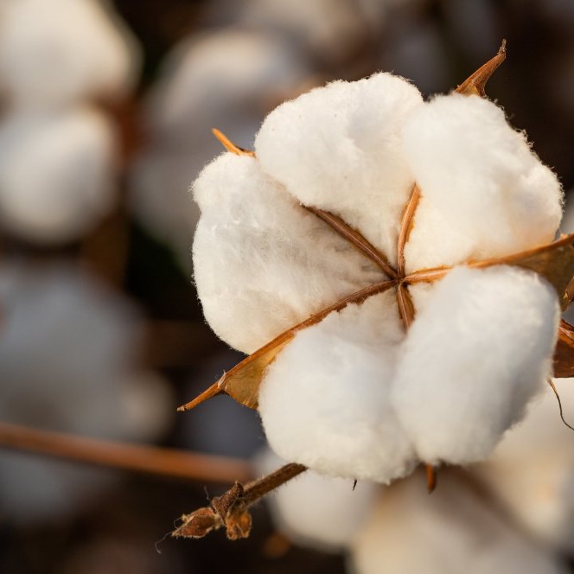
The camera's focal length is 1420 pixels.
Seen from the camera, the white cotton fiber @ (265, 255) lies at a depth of 254mm.
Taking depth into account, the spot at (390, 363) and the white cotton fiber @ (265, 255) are 30mm apart.
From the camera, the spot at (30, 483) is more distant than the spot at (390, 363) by 220mm.
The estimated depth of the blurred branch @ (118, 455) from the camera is 364mm.
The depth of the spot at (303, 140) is 248mm.
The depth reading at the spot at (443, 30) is 466mm.
